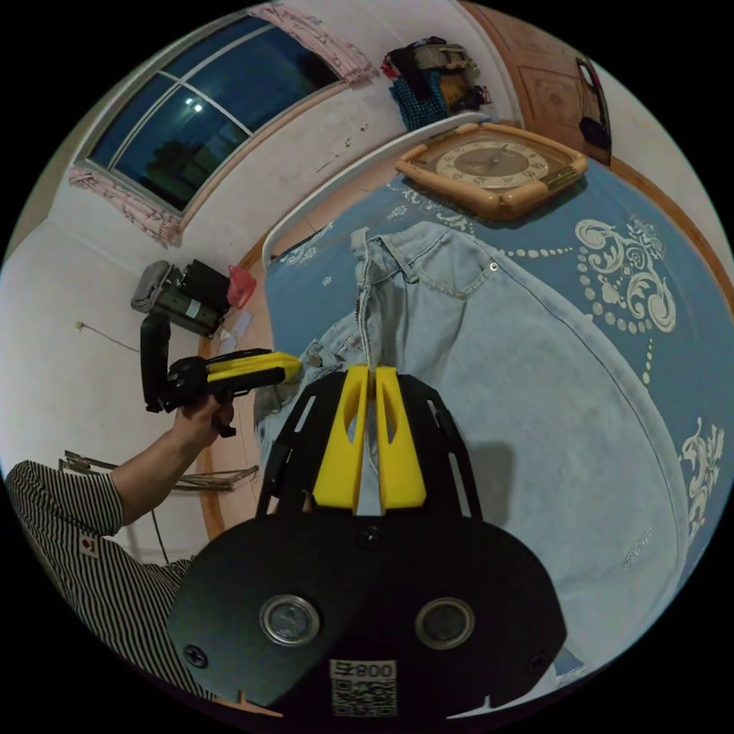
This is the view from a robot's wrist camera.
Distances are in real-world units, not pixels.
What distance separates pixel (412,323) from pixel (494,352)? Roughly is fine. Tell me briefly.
The 3D distance between pixel (412,323) and pixel (494,352) comes to 13 centimeters.

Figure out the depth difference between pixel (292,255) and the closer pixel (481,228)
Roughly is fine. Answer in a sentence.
Pixel (292,255) is more remote from the camera than pixel (481,228) by 28 centimeters.

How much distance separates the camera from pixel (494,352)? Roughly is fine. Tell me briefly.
The camera sees pixel (494,352) at a depth of 26 centimeters.

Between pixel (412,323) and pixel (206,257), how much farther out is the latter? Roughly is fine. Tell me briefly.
The extra depth of pixel (206,257) over pixel (412,323) is 189 centimeters.

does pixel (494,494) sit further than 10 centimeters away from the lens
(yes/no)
yes

